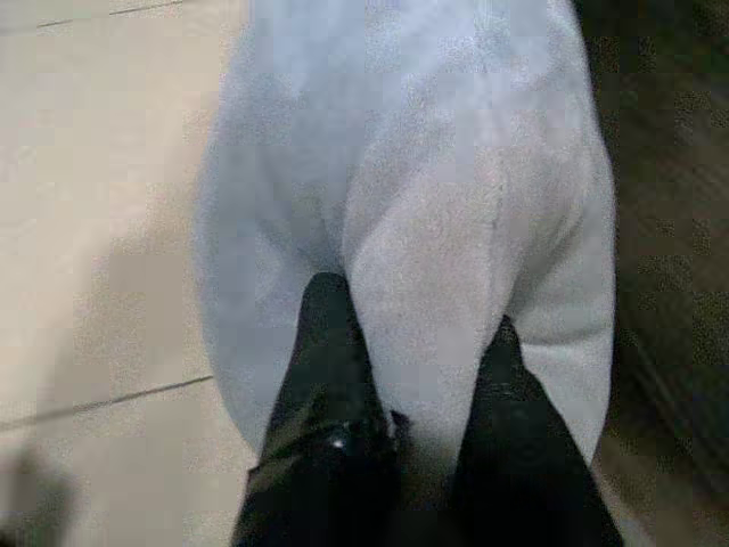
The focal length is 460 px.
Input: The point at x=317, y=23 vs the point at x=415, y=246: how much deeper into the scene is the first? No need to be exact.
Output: 1 in
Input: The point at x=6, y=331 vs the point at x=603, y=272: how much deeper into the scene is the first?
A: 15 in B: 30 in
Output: A
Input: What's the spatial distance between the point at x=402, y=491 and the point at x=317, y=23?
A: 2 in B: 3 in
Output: B
